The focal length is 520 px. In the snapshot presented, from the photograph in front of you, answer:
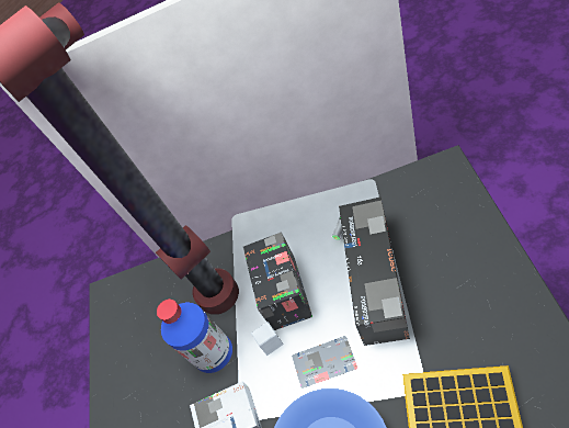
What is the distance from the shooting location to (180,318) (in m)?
0.687

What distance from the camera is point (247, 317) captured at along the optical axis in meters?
0.819

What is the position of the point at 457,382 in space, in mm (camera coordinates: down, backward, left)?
(214, -658, -219)

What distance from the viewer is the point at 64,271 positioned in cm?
210.3

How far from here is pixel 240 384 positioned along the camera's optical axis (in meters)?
0.724

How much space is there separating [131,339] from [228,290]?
19.7 centimetres

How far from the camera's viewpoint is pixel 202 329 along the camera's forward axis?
27.67 inches

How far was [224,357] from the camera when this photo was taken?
76.8cm

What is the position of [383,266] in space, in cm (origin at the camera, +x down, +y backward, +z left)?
(7.3, -72.4, -13.6)

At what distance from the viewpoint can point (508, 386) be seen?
64.2cm

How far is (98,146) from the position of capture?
0.530 meters

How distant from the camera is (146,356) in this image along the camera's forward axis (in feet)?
2.722

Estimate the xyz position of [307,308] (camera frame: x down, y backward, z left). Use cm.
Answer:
(14.0, -76.4, -3.3)
